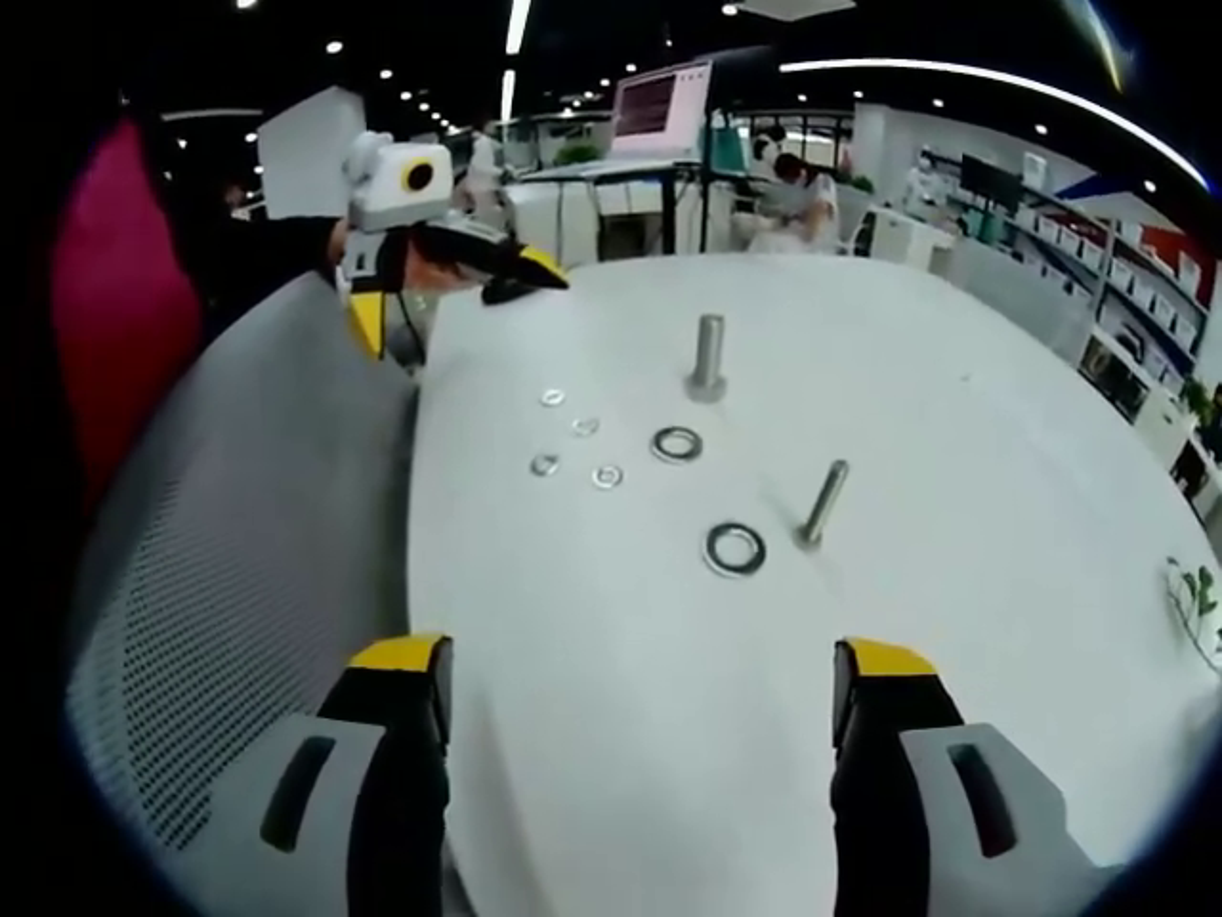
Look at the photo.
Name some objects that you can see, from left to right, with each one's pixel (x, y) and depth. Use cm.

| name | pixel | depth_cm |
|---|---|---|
| silver metal bolt | [543, 465] | 26.6 |
| metal washer | [606, 476] | 25.6 |
| metal washer | [694, 442] | 27.8 |
| silver metal bolt | [705, 384] | 30.3 |
| metal washer | [718, 532] | 22.2 |
| silver metal bolt | [810, 533] | 20.6 |
| gray mesh chair | [854, 201] | 194.4 |

